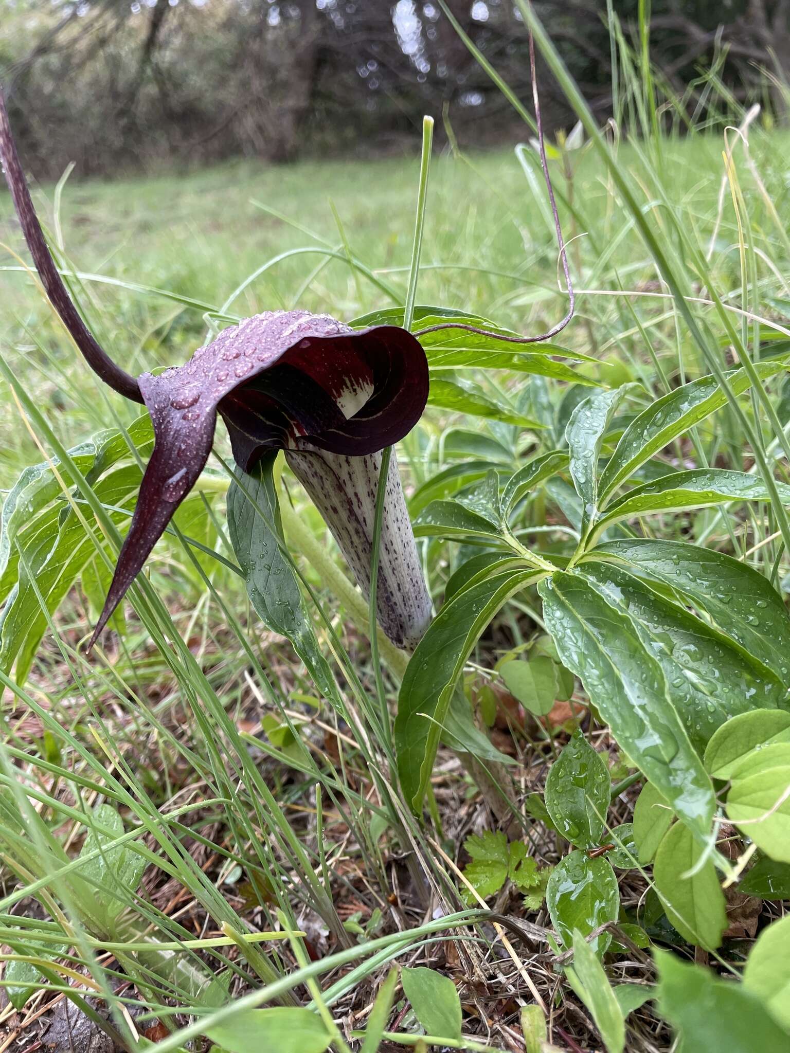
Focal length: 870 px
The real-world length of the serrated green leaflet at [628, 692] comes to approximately 3.5 inches.
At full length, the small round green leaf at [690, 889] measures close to 1.5 inches.
